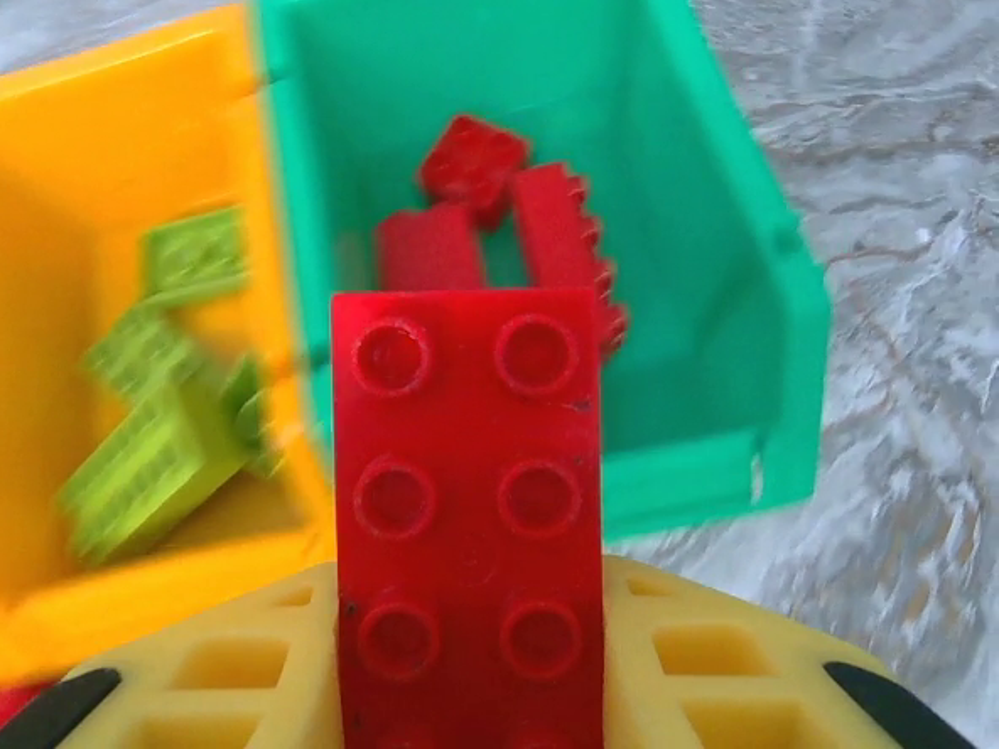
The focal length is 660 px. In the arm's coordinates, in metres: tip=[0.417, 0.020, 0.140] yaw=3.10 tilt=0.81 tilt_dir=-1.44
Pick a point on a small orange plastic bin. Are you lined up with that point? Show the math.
Small orange plastic bin: at (51, 162)
Where the gripper would land if it went straight down: (468, 594)
Offset right in the image ≈ -0.155 m
Offset up in the image ≈ 0.141 m
Image right, in the arm's axes = (cos(yaw), sin(yaw)) = (cos(3.10), sin(3.10)) = (-0.999, 0.042)
Image up, in the arm's axes = (-sin(yaw), cos(yaw)) = (-0.042, -0.999)
Move = offset right * image right + offset up * image up = -0.155 * (-0.999, 0.042) + 0.141 * (-0.042, -0.999) = (0.149, -0.147) m
Goal = tip + move = (0.417, 0.020) + (0.149, -0.147) = (0.566, -0.127) m
Distance to move = sqrt(0.149^2 + (-0.147)^2) = 0.209 m
Lined up (within 0.02 m)? 0.209 >= 0.02, so no
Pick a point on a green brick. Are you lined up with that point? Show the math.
Green brick: at (194, 258)
Where the gripper would land if it went straight down: (468, 594)
Offset right in the image ≈ -0.122 m
Offset up in the image ≈ 0.120 m
Image right, in the arm's axes = (cos(yaw), sin(yaw)) = (cos(3.10), sin(3.10)) = (-0.999, 0.042)
Image up, in the arm's axes = (-sin(yaw), cos(yaw)) = (-0.042, -0.999)
Move = offset right * image right + offset up * image up = -0.122 * (-0.999, 0.042) + 0.120 * (-0.042, -0.999) = (0.117, -0.125) m
Goal = tip + move = (0.417, 0.020) + (0.117, -0.125) = (0.534, -0.105) m
Distance to move = sqrt(0.117^2 + (-0.125)^2) = 0.171 m
Lined up (within 0.02 m)? 0.171 >= 0.02, so no
